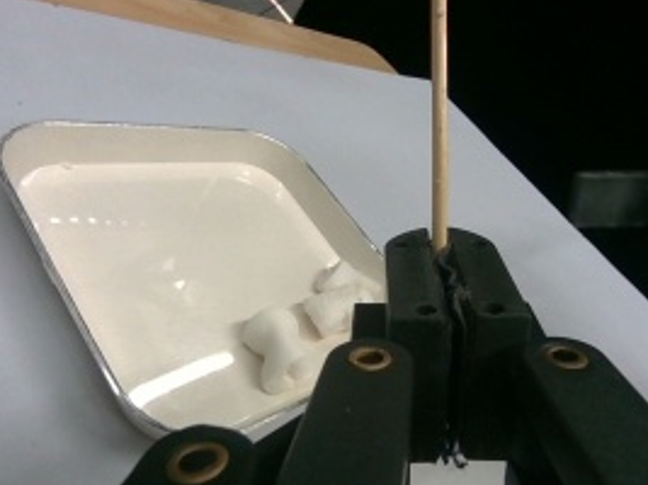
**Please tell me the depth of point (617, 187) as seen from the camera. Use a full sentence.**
From the viewpoint of this photo, point (617, 187) is 9.0 inches away.

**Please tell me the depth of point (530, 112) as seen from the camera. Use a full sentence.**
From the viewpoint of this photo, point (530, 112) is 37.2 inches away.

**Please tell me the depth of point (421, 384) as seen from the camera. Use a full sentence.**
From the viewpoint of this photo, point (421, 384) is 3.1 inches away.

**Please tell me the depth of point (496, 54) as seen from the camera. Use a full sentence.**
From the viewpoint of this photo, point (496, 54) is 39.2 inches away.

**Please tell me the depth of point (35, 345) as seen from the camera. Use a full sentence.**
From the viewpoint of this photo, point (35, 345) is 7.1 inches away.

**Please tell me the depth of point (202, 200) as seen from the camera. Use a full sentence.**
From the viewpoint of this photo, point (202, 200) is 10.5 inches away.

